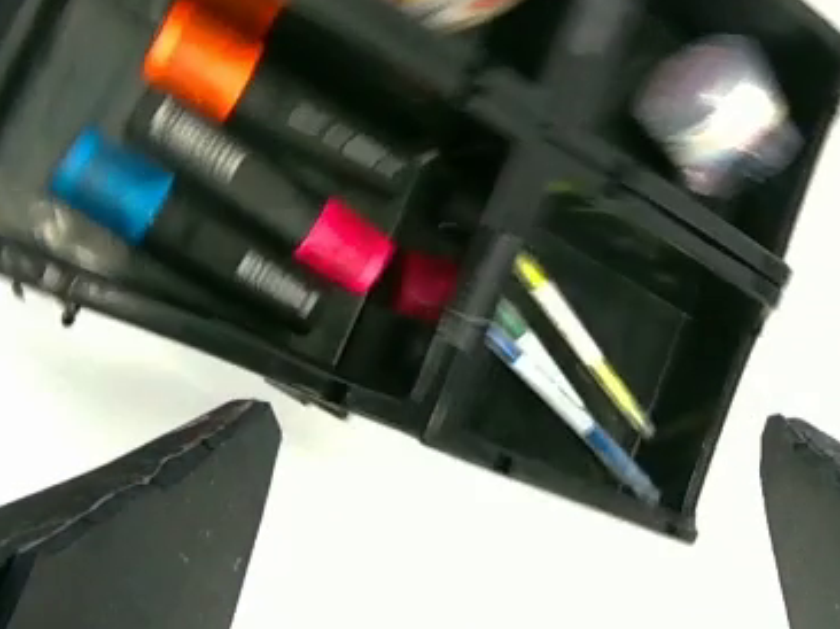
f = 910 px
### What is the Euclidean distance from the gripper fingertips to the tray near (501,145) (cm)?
19.9 cm

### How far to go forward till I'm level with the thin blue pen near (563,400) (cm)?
15.6 cm

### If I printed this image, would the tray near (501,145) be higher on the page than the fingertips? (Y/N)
Y

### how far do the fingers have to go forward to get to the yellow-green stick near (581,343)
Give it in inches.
7.3 in

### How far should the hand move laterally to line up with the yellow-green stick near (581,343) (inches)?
right: 0.8 in

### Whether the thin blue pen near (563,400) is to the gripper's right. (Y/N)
Y

